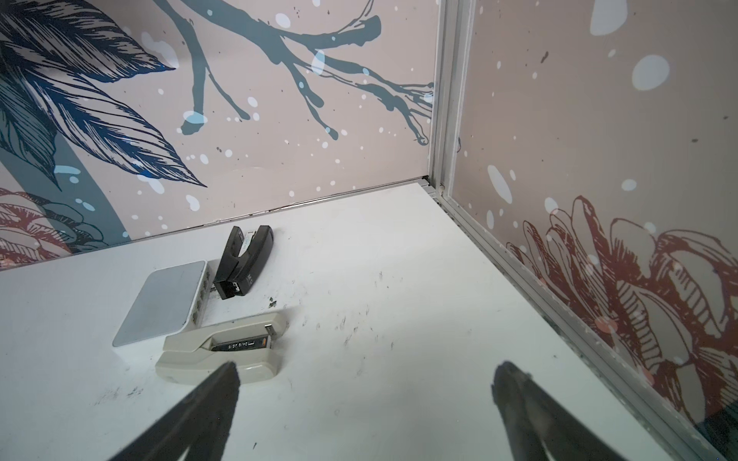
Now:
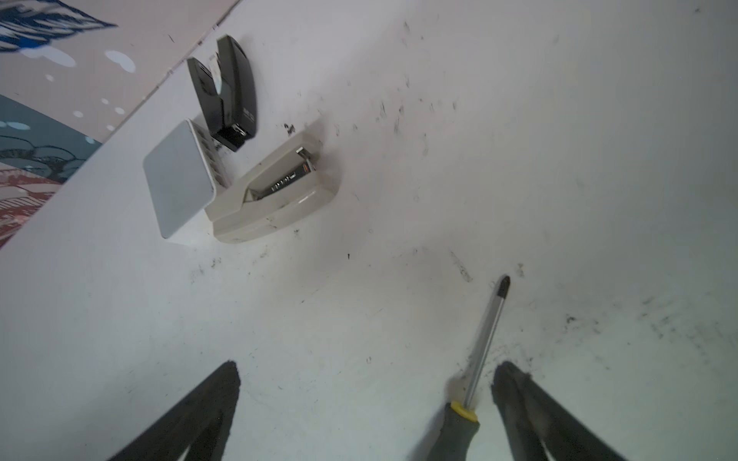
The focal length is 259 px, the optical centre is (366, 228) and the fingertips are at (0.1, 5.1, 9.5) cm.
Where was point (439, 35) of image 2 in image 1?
[399, 291]
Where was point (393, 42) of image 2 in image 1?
[369, 279]
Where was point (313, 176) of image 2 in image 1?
[265, 353]
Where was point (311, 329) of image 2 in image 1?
out of view
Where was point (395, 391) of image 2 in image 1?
out of view
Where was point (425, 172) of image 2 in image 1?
[352, 390]
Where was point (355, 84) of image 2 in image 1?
[333, 295]
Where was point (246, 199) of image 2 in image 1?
[204, 346]
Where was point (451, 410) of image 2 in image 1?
out of view
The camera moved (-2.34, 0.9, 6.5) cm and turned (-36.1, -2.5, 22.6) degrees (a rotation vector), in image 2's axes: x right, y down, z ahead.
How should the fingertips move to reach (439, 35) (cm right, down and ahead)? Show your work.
In image 1: (399, 291)
Lens distortion: small, but non-square pixels can throw off triangulation
Estimated depth ≈ 21.1 cm
Right of the camera ≈ 6.0 cm
Down from the camera ≈ -14.7 cm
Offset = (right, down, depth) - fingertips = (6.0, -14.7, 21.1) - (0.1, 5.1, 9.5) = (5.9, -19.8, 11.6) cm
Between the fingers? no
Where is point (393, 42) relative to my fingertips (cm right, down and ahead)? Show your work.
In image 1: (369, 279)
Lens distortion: small, but non-square pixels can throw off triangulation
Estimated depth ≈ 22.4 cm
Right of the camera ≈ 2.3 cm
Down from the camera ≈ -15.0 cm
Offset = (right, down, depth) - fingertips = (2.3, -15.0, 22.4) - (0.1, 5.1, 9.5) = (2.2, -20.1, 12.9) cm
Between the fingers? no
